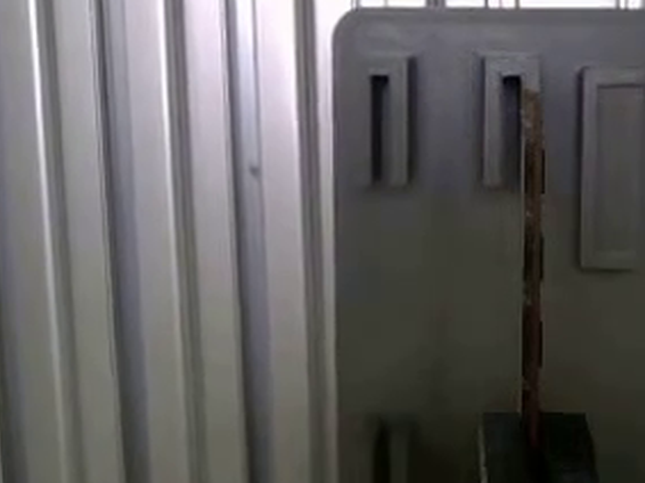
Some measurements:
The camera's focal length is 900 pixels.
What distance separates the spot at pixel column 427, row 436 from the camera? Tell me briefly.
In camera coordinates, the spot at pixel column 427, row 436 has a depth of 27.9 centimetres.
The spot at pixel column 523, row 55 is how far from the camera? Tell me briefly.
Looking through the camera, the spot at pixel column 523, row 55 is about 24.5 centimetres away.
camera to the spot at pixel column 276, row 370 distance pls
Tell me briefly.
The z-distance from the camera to the spot at pixel column 276, row 370 is 29.2 centimetres.
